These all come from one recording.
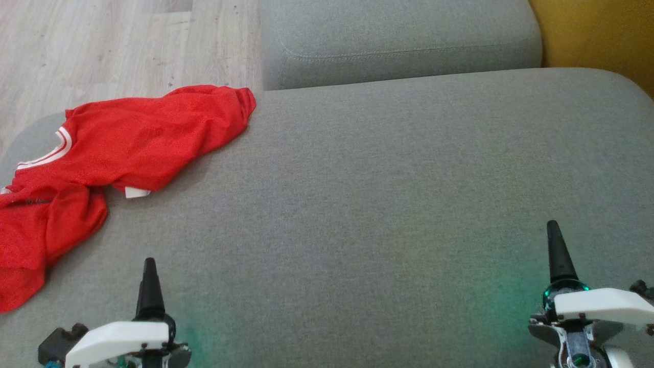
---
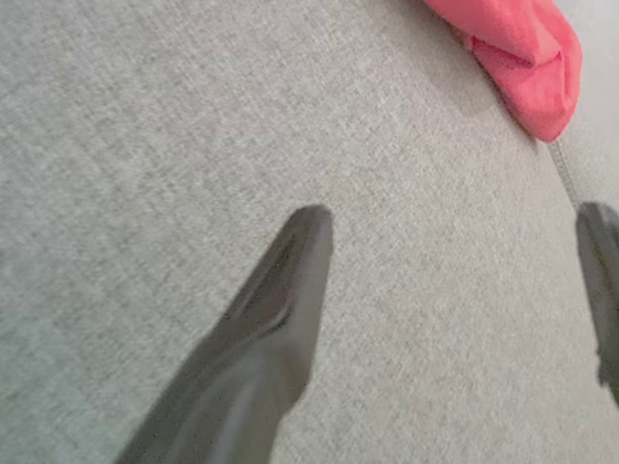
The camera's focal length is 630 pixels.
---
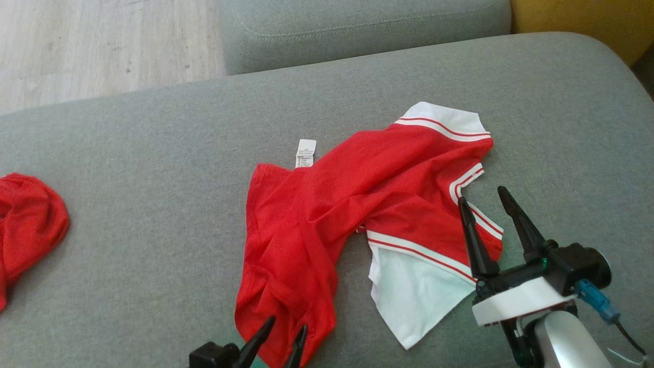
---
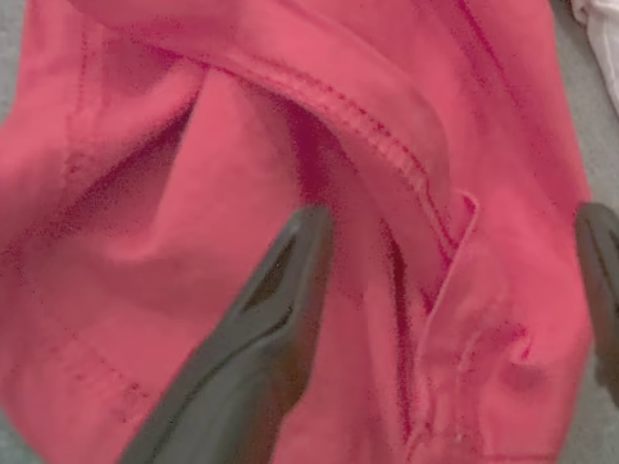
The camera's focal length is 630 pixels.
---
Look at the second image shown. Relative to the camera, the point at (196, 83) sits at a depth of 15.6 cm.
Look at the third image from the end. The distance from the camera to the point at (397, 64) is 23.0 cm.
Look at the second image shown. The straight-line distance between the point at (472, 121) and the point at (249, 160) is 14.4 cm.
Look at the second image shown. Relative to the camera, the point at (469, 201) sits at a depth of 25.1 cm.
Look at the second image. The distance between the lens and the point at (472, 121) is 27.4 cm.
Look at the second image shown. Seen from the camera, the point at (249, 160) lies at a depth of 16.4 cm.
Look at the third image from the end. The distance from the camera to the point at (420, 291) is 20.9 cm.
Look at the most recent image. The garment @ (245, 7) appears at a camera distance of 12.2 cm.
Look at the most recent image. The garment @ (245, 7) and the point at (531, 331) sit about 8.6 cm from each other.
